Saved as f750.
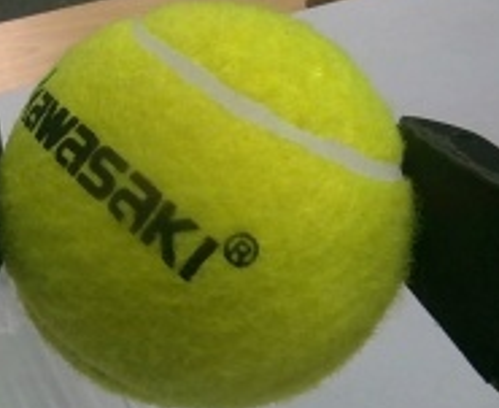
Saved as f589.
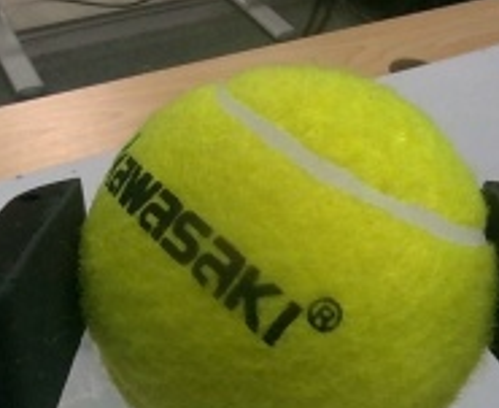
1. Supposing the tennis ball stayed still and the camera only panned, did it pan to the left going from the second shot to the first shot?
No
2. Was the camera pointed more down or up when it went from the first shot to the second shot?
Up
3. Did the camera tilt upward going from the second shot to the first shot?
No
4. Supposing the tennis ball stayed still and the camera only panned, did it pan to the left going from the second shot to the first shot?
No
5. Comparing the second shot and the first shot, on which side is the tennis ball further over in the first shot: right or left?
Left
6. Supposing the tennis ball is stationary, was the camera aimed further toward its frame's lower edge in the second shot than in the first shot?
No
